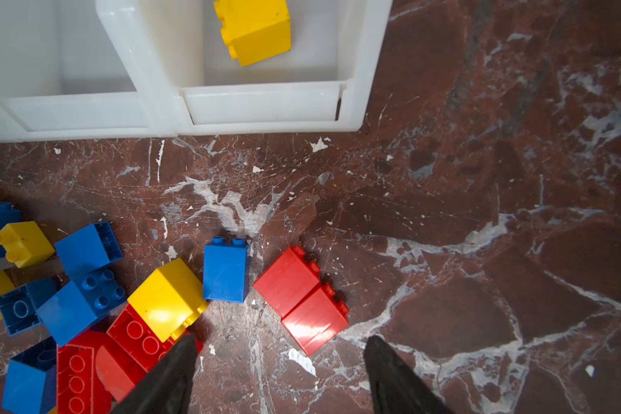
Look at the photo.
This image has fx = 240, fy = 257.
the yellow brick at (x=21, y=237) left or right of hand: left
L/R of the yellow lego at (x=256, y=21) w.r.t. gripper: left
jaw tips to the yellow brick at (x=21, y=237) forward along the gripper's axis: 9.6 cm
